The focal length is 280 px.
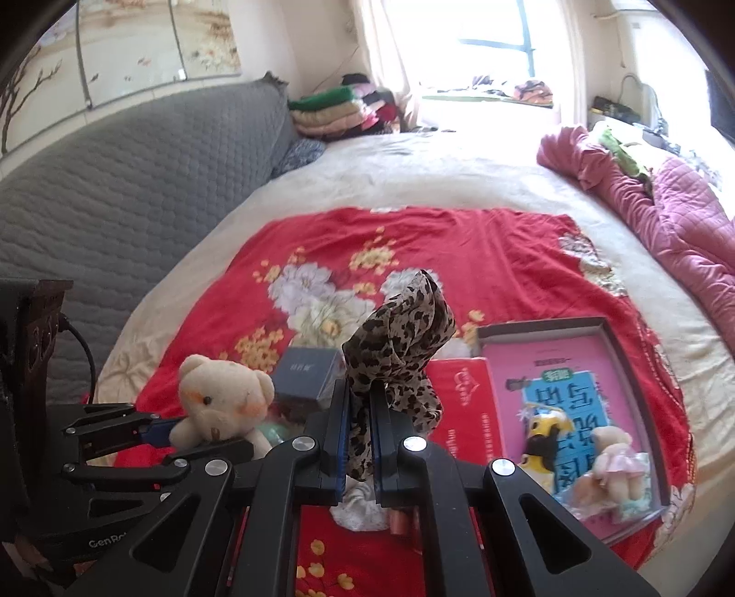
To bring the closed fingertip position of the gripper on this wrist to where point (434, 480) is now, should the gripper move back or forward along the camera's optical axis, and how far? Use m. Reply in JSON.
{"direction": "back", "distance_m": 0.067}

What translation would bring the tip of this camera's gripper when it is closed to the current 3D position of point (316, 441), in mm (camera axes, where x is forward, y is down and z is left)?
(-50, 2, 15)

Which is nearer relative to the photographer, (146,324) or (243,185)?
(146,324)

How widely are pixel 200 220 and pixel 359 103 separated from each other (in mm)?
1396

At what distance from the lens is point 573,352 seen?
31.6 centimetres

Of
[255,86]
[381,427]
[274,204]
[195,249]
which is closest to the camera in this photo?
[381,427]

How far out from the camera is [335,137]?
160.0 centimetres

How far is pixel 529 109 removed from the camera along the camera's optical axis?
187.5cm

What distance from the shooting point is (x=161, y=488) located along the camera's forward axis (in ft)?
0.265

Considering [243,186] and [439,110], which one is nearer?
[243,186]

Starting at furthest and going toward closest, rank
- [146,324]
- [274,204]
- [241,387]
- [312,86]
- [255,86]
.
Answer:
1. [312,86]
2. [255,86]
3. [274,204]
4. [146,324]
5. [241,387]

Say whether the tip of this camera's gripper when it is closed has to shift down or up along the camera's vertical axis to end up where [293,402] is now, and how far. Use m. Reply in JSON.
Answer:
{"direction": "down", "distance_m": 0.063}

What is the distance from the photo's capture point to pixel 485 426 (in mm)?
210

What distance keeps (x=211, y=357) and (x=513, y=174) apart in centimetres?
105.3

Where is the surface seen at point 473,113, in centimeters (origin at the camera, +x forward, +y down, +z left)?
(207.3, -193.5, -107.5)

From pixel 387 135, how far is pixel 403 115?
2.836 ft

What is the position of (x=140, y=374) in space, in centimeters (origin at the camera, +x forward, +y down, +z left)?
(42.6, 11.9, 43.9)

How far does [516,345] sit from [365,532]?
29.7 cm

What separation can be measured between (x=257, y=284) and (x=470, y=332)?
420 mm

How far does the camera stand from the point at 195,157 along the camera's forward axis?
0.794 m

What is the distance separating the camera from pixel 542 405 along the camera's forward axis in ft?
0.842

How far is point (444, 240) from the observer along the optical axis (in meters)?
0.563

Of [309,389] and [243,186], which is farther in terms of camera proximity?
[243,186]

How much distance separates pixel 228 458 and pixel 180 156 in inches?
40.89

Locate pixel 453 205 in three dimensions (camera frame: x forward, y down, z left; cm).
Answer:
(68.6, -29.0, -24.1)

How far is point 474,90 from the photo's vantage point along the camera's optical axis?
2.082m

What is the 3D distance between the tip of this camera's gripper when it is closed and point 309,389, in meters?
0.181
